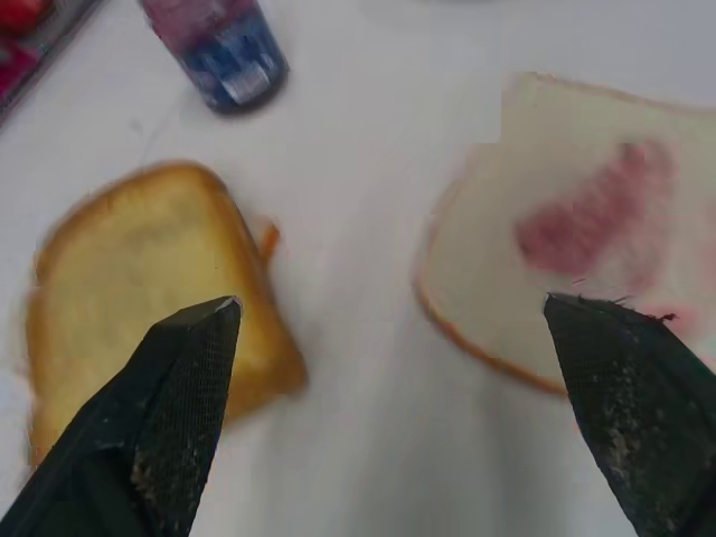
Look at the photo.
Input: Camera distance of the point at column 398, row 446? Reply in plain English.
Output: Around 0.16 m.
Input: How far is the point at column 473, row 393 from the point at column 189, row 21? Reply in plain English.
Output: Just about 0.21 m.
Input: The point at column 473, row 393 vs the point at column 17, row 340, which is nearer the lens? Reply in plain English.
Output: The point at column 473, row 393 is closer.
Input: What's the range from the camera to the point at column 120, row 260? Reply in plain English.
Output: Around 0.20 m.
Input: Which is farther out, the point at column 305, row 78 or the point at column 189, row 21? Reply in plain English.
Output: My answer is the point at column 305, row 78.
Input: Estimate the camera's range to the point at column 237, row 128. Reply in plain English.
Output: 0.26 m or so.
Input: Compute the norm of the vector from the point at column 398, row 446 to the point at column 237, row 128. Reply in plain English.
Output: 0.20 m
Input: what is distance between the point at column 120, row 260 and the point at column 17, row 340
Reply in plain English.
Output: Around 0.09 m, point to point.
